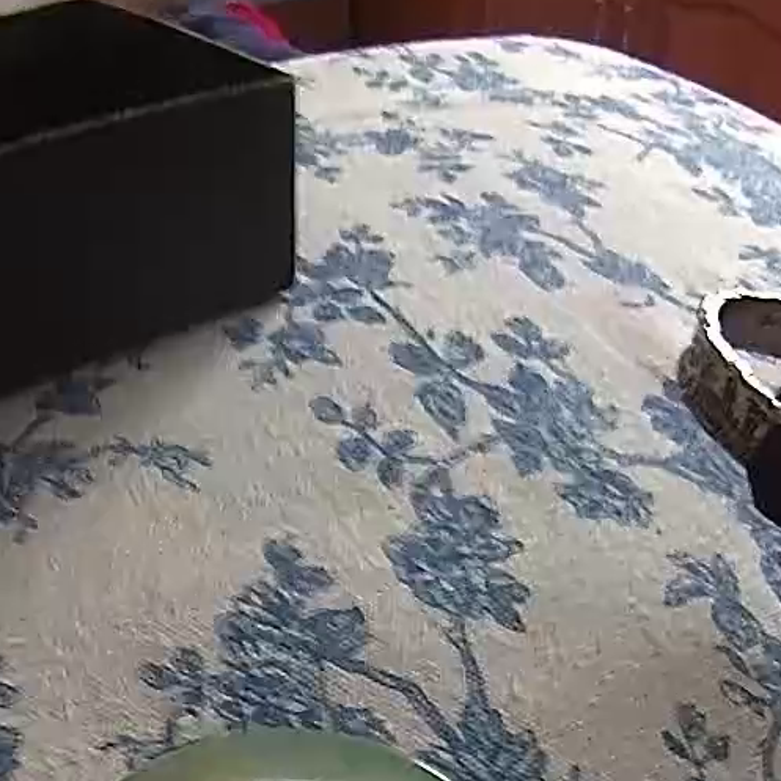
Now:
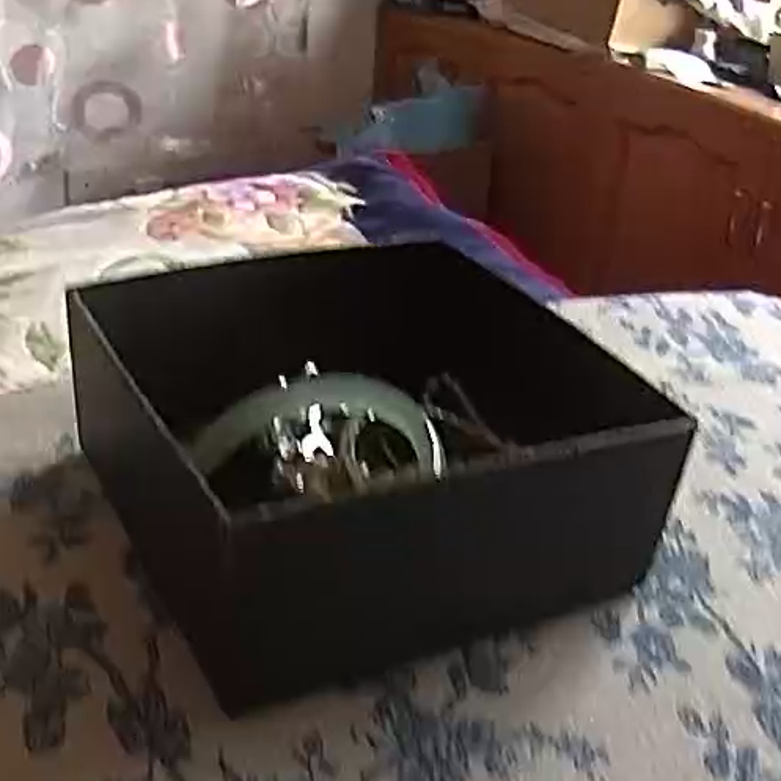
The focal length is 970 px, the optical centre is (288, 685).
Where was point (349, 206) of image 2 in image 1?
hidden
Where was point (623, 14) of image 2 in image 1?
out of view
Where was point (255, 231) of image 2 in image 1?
hidden
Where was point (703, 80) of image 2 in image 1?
out of view
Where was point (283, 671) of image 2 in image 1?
out of view
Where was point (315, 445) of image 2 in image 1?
out of view
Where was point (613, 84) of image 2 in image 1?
out of view
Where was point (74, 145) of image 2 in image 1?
out of view
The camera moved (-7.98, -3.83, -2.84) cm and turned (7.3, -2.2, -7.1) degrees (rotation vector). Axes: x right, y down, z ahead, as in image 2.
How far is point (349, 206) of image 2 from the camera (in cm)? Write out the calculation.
In image 1: hidden, so can't triangulate
Estimated depth ≈ 128.6 cm
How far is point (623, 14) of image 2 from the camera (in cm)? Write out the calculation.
In image 1: out of view, so can't triangulate
Estimated depth ≈ 134.4 cm
